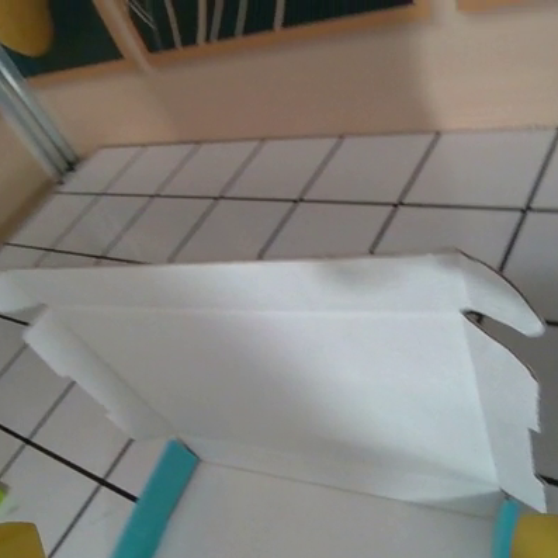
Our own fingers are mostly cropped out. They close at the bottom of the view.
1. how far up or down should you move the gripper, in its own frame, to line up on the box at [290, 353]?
29 millimetres down
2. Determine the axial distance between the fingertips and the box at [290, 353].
126 millimetres
